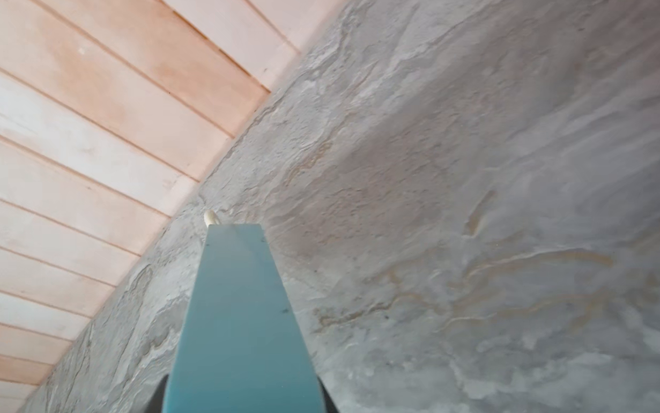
what is distance of pixel (x=495, y=197) to the camera -> 0.20 m
how far apart pixel (x=645, y=331) and pixel (x=69, y=294) -> 0.58 m
Find the depth of pixel (x=645, y=331). -> 0.16 m
At what distance from the camera does pixel (x=264, y=4) appear? -> 0.34 m
Say how far pixel (x=87, y=149) is from pixel (x=495, y=197). -> 0.38 m
Can you tell how much farther the camera is from pixel (x=87, y=149) than from pixel (x=557, y=295)? -> 0.18 m
Assess if pixel (x=69, y=294) is at a larger distance from the camera than pixel (x=373, y=139). -> yes
